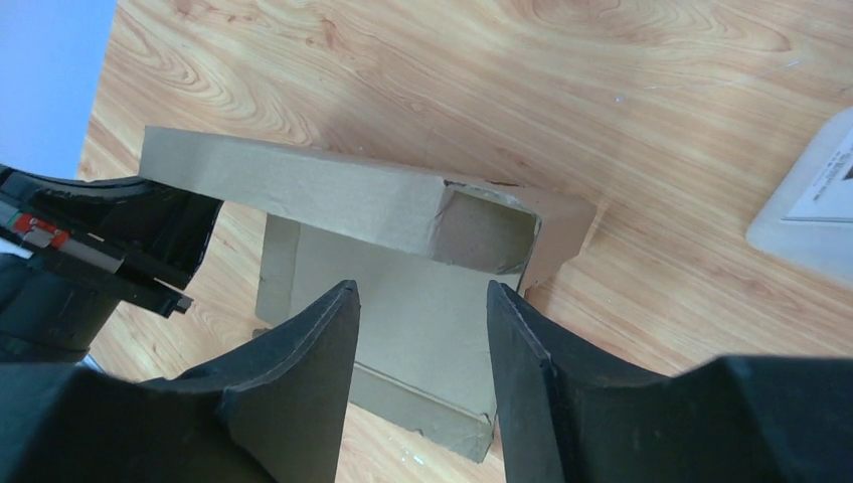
Distance from the claw tips to the cardboard box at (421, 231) is estimated at 0.9in.
Distance from the claw tips to the white bottle is estimated at 5.8in.
